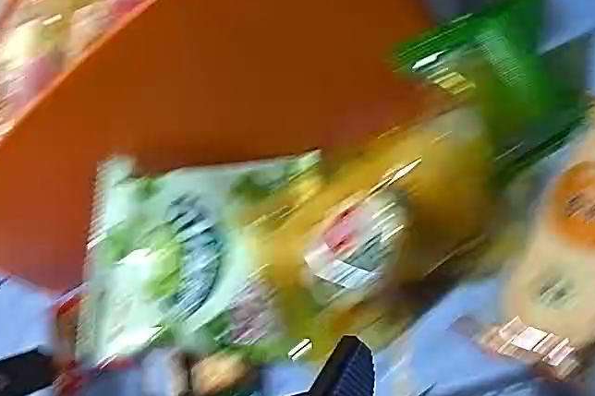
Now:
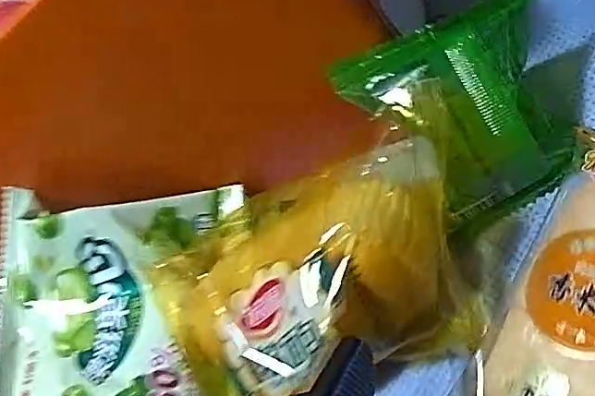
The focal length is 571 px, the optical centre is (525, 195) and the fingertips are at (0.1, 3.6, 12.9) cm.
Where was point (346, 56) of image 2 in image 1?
[399, 43]
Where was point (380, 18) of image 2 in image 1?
[425, 12]
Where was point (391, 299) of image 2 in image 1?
[441, 227]
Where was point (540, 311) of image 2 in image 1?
[557, 224]
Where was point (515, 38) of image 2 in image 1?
[536, 27]
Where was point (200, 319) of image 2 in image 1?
[279, 255]
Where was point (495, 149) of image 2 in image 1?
[522, 111]
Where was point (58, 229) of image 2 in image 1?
[152, 192]
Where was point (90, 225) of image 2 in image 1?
[180, 188]
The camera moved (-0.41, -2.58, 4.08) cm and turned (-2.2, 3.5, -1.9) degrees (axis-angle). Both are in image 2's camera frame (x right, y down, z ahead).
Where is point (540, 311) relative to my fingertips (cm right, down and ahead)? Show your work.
Match in image 1: (557, 224)
Lens distortion: small
Without the rotation = (557, 224) rotated by (2.2, -3.5, 1.9) degrees = (521, 202)
Parallax in y = 202 − 311 = -109 px
Pixels from centre = 202 − 195 = 7 px
Depth = (focal length × move down − pixels from centre × move ahead) / parallax = (571 × (-2.58) − 7 × 4.08) / (-109) = (-1473.18 − 28.56) / (-109) = -1501.74 / (-109) = 13.8 cm
Right of the camera = (x − centre x) × depth / focal length = (540 − 525) × 13.8 / 571 = 0.4 cm
Down from the camera = (y − centre y) × depth / focal length = (311 − 195) × 13.8 / 571 = 2.8 cm
From the fingertips = (right, down, depth) − fingertips = (0.4, 2.8, 13.8) − (0.1, 3.6, 12.9) = (0.3, -0.8, 0.9) cm
Would closing now pinch that exact spot? maybe
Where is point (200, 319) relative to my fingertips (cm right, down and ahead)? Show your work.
Match in image 1: (279, 255)
Lens distortion: too large to triangulate
Depth ≈ 13.8 cm
Right of the camera ≈ -9.1 cm
Down from the camera ≈ 3.5 cm
From the fingertips = (right, down, depth) − fingertips = (-9.1, 3.5, 13.8) − (0.1, 3.6, 12.9) = (-9.2, -0.1, 0.9) cm
Would closing now pinch that exact spot? no
